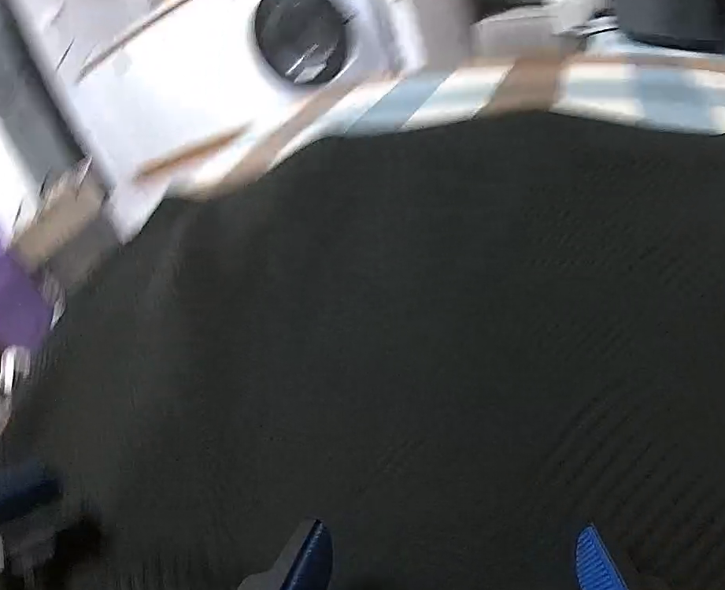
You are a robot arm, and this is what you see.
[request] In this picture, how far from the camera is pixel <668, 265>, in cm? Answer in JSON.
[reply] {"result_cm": 17.9}
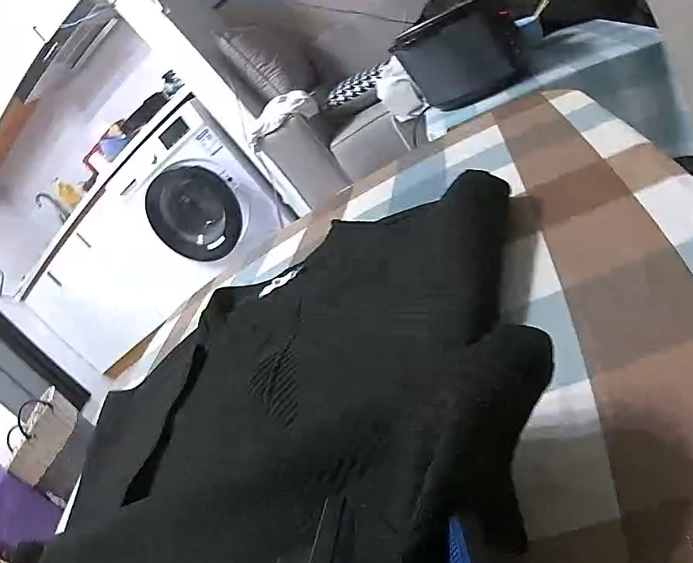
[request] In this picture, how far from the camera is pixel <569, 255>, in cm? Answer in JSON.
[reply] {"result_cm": 25.0}
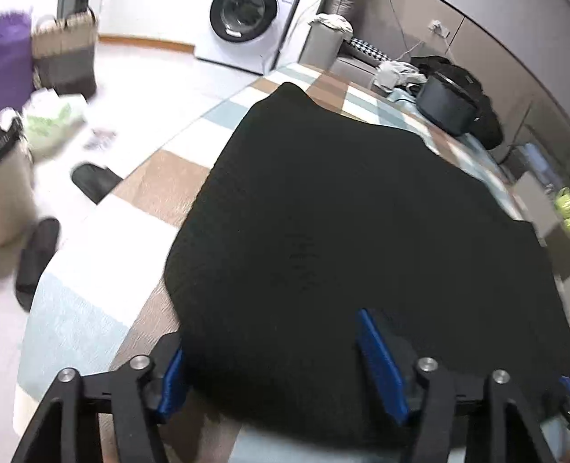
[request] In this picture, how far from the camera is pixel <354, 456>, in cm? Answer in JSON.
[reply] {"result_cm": 11.4}
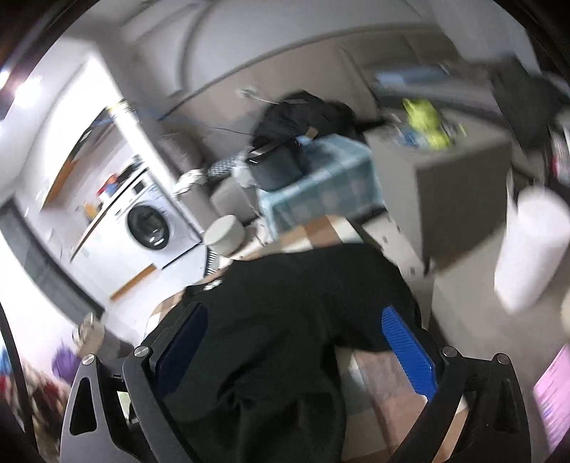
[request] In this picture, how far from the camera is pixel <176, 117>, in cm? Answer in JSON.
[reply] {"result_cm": 203.4}
